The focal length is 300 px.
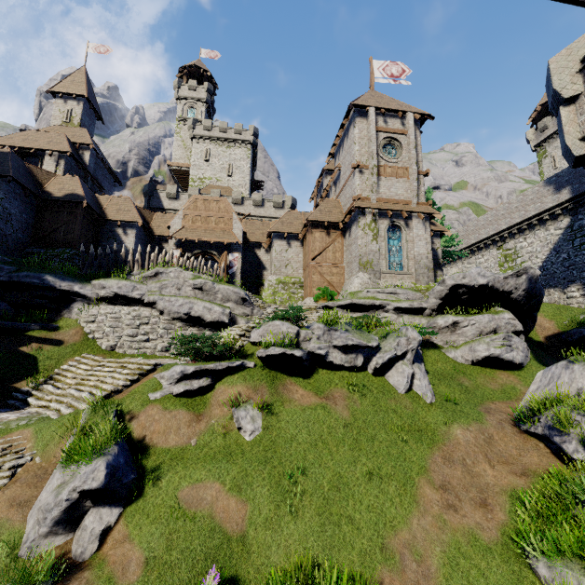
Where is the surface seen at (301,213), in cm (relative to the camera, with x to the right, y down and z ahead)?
(88, -799, 3017)

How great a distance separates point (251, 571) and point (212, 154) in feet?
177

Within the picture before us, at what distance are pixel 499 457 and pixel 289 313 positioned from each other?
8.86m

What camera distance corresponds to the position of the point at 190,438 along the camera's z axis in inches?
375

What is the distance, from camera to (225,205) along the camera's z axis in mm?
27768

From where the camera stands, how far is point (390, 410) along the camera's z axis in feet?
37.3

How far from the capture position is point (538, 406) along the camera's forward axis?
10.5m

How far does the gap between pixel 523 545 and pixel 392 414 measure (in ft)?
15.5

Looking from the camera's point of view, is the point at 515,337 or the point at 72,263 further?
the point at 72,263

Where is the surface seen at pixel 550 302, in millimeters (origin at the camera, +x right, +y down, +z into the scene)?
(20930, 775, 24309)

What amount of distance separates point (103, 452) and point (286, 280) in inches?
804

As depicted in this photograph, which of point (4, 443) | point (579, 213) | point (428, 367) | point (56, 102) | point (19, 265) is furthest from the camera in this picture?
point (56, 102)

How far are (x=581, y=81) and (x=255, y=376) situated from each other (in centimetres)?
1543

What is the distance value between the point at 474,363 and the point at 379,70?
29232 mm

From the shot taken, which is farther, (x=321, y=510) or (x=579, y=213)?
(x=579, y=213)

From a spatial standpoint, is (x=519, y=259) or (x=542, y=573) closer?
(x=542, y=573)

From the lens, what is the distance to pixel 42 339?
14.9m

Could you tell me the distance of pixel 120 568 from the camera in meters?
6.45

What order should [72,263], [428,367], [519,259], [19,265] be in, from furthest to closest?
[519,259]
[72,263]
[19,265]
[428,367]

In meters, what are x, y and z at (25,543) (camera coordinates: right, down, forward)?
(-5.86, 5.50, 6.52)

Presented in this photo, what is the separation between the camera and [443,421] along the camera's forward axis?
11.1 metres

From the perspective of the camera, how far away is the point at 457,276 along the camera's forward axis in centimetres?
1818

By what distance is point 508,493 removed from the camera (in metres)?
8.67
